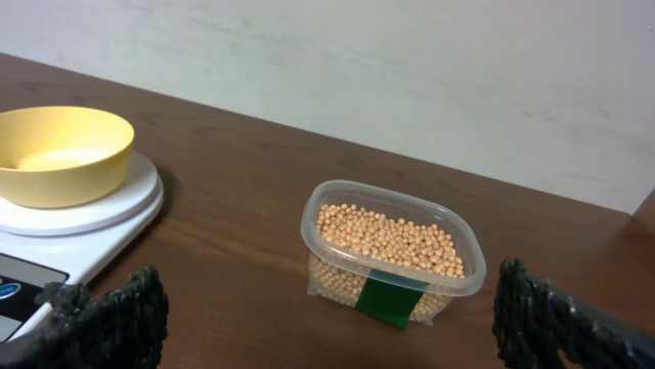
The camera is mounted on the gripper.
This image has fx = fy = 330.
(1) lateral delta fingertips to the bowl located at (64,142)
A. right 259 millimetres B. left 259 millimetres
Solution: B.
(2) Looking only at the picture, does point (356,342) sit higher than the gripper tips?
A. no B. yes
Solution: A.
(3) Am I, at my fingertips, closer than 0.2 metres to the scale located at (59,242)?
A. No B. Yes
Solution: A.
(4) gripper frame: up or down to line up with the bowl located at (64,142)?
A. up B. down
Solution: B.
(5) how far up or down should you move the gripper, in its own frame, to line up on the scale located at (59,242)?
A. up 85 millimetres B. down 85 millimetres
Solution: B.
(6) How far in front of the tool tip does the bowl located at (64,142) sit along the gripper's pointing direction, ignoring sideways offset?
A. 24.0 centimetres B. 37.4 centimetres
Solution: A.
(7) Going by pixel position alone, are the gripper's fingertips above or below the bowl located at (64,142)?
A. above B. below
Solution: B.
